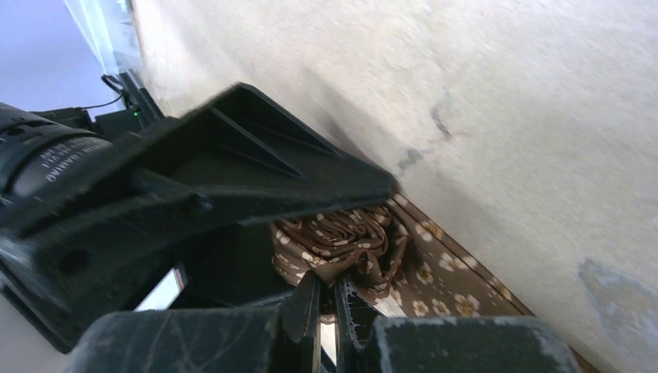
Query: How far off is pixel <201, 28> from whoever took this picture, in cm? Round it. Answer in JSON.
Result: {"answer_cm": 25}
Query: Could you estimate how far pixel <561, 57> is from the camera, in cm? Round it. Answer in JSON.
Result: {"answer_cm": 8}
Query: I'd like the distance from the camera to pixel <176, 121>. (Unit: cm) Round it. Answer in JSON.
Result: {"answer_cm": 12}
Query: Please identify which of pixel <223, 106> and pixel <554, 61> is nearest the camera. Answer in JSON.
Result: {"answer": "pixel <554, 61>"}
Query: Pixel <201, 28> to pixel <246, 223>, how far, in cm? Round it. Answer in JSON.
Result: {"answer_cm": 20}
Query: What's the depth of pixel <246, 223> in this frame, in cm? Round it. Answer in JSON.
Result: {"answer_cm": 12}
